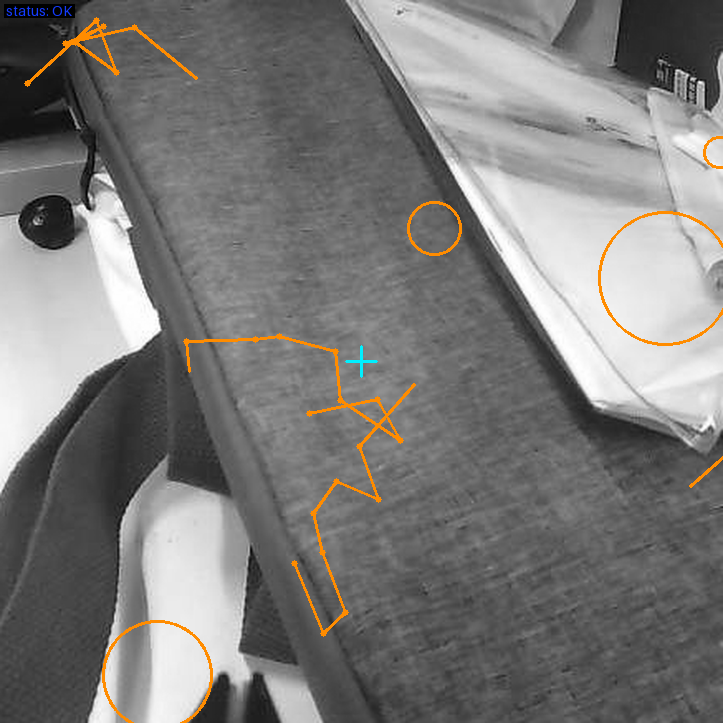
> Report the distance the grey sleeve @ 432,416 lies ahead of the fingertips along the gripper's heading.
3.6 in.
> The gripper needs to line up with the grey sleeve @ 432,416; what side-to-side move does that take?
1.5 in right.
